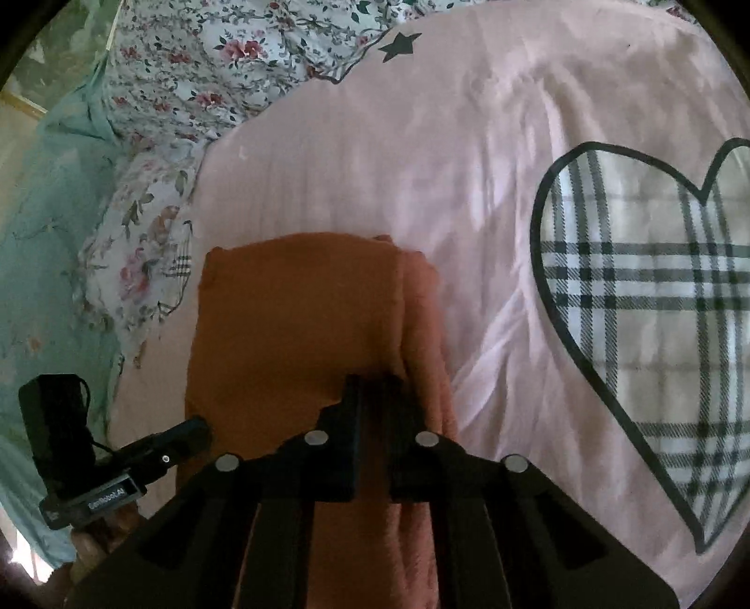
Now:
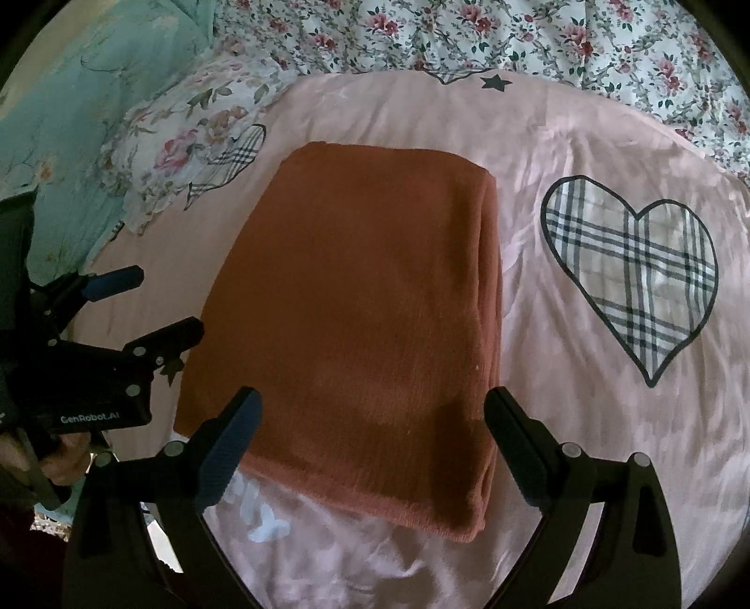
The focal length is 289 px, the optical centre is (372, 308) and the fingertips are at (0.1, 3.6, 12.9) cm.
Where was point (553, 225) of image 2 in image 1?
[559, 277]
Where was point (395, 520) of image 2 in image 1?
out of view
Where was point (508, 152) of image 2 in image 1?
[447, 157]
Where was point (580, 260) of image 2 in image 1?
[618, 344]
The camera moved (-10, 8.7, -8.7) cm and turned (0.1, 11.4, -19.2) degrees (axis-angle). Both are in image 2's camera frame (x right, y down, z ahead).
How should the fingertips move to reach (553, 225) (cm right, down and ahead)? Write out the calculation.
In image 1: (559, 277)
Lens distortion: too large to triangulate
Depth by eye ~ 21.5 cm
Right of the camera ~ 16.3 cm
Down from the camera ~ -7.5 cm
Offset = (right, down, depth) - fingertips = (16.3, -7.5, 21.5) - (0.1, 3.6, 12.9) = (16.2, -11.1, 8.6) cm
Between the fingers? no
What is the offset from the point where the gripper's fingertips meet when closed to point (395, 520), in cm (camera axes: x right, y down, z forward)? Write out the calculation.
In image 1: out of view, so can't triangulate
Depth by eye ~ 12.5 cm
Right of the camera ~ 1.3 cm
Down from the camera ~ 11.5 cm
Offset = (right, down, depth) - fingertips = (1.3, 11.5, 12.5) - (0.1, 3.6, 12.9) = (1.2, 7.9, -0.4) cm
Between the fingers? no
